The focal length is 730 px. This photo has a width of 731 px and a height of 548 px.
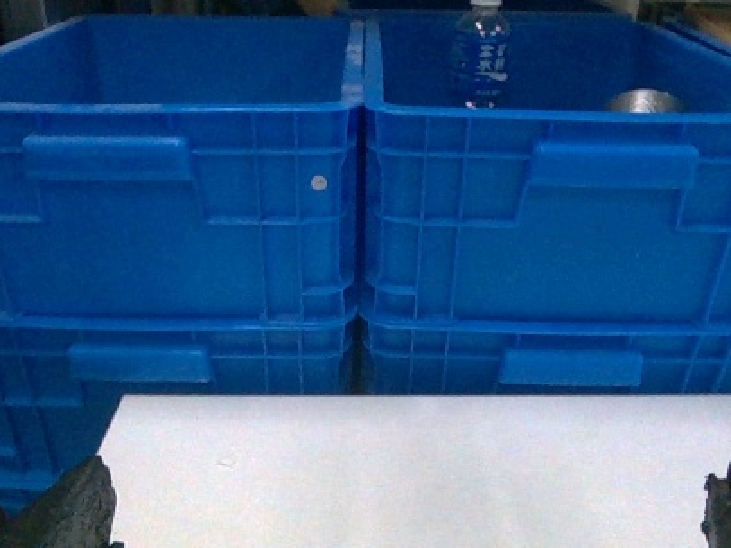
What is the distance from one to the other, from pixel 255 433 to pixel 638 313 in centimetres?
28.7

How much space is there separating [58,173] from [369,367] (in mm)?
266

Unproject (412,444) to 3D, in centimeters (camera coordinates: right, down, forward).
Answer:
(3.1, 11.6, 48.7)

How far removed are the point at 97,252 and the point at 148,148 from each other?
0.093 m

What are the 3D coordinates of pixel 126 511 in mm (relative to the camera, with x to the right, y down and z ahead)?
(-145, 144, 429)

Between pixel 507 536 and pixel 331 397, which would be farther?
pixel 331 397

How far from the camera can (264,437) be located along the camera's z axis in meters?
0.492

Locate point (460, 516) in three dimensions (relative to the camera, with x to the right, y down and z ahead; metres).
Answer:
(0.057, 0.146, 0.430)

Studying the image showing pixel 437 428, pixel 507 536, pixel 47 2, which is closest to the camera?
pixel 507 536

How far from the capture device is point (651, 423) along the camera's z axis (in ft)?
1.676

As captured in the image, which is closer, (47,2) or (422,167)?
(422,167)

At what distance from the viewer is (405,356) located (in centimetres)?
54.3

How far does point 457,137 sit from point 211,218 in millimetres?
167

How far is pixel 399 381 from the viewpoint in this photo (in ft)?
1.824

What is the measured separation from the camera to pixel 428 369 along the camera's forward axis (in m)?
0.548

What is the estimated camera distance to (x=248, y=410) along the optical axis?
1.701 ft

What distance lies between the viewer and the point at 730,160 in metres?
0.471

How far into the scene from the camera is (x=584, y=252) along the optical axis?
504 mm

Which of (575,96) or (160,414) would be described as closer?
(160,414)

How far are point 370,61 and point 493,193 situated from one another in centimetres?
17.3

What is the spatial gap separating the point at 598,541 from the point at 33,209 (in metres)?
0.410

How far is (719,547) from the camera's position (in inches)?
3.91

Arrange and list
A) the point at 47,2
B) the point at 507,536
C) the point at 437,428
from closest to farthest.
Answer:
the point at 507,536
the point at 437,428
the point at 47,2
